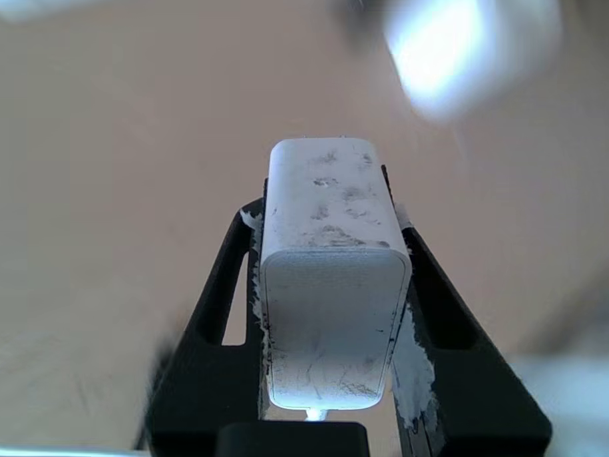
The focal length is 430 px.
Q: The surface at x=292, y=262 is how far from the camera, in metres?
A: Somewhere near 0.087 metres.
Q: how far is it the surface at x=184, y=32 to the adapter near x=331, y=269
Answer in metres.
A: I get 0.298 metres.
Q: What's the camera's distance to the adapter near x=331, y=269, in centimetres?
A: 8.9 centimetres.
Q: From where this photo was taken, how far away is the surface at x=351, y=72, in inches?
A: Roughly 13.9 inches.
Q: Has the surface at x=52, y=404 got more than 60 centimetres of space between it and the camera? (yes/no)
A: No
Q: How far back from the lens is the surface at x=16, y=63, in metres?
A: Looks like 0.294 metres.
